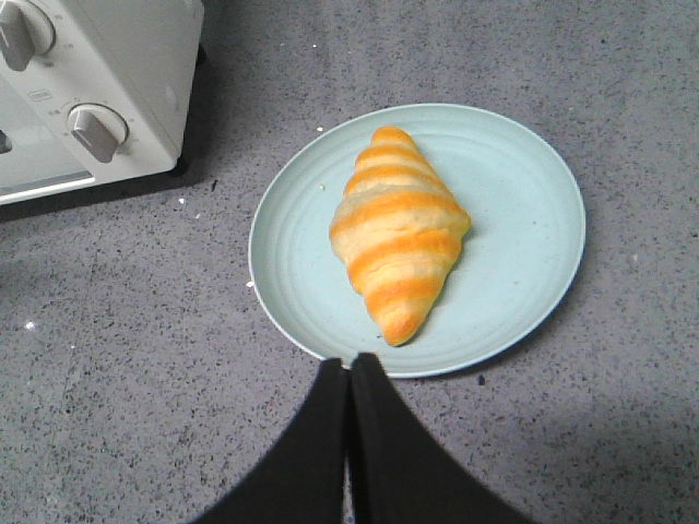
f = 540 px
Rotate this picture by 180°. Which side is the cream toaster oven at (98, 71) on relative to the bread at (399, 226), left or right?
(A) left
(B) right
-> B
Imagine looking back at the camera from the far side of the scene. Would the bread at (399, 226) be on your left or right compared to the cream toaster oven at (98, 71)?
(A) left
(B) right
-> A
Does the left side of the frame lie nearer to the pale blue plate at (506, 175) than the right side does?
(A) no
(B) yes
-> A
